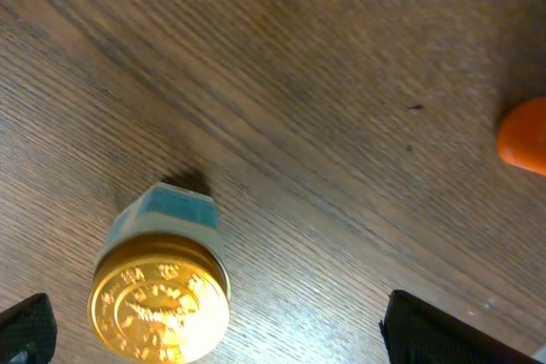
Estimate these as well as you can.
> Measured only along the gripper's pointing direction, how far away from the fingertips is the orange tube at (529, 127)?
5.1 cm.
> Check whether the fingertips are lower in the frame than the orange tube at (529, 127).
Yes.
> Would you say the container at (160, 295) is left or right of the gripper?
Left.
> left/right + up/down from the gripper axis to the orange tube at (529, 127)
11.3 cm right, 3.8 cm up.
